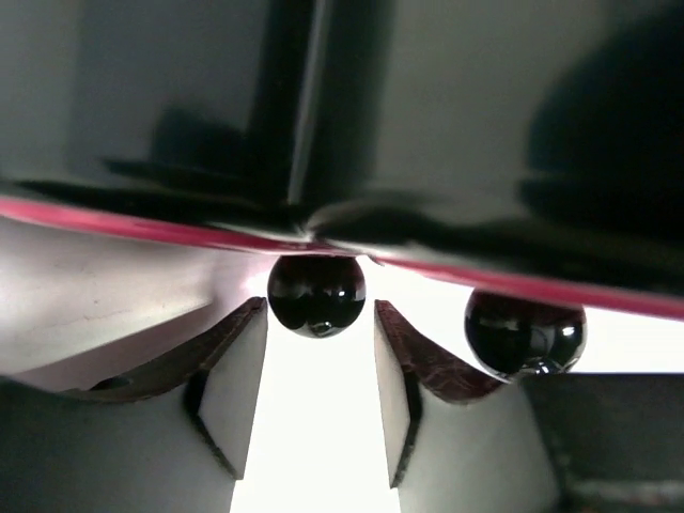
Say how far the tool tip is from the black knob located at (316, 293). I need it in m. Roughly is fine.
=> 0.02
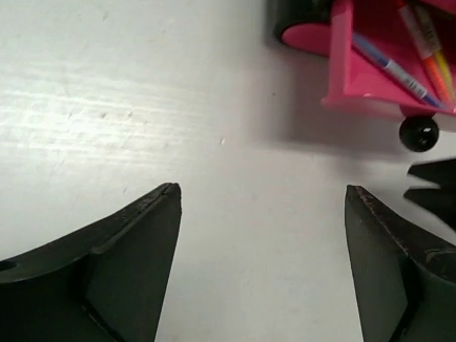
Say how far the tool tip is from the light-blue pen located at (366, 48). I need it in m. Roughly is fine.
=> 0.21
